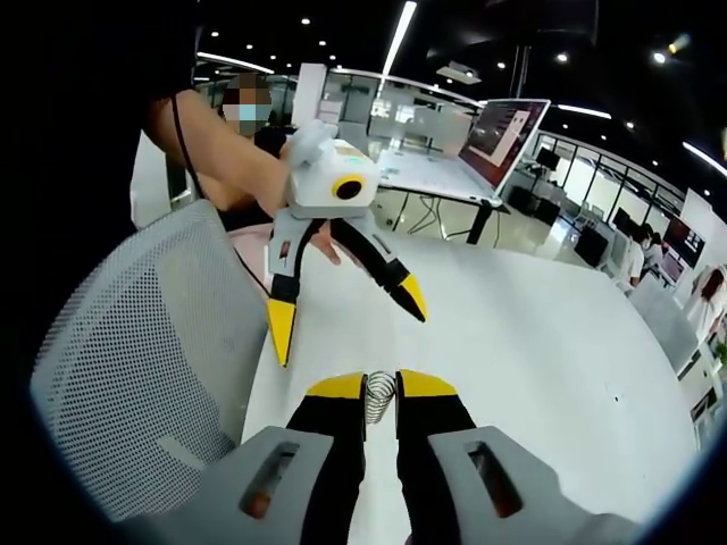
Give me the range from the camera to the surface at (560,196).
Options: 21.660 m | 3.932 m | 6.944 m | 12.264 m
3.932 m
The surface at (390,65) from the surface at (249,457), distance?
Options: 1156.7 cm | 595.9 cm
595.9 cm
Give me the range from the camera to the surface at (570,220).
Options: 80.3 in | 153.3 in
153.3 in
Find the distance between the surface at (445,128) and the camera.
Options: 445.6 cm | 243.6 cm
445.6 cm
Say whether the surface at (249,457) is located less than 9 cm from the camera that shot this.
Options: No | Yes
Yes
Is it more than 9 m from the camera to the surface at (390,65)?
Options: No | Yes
No
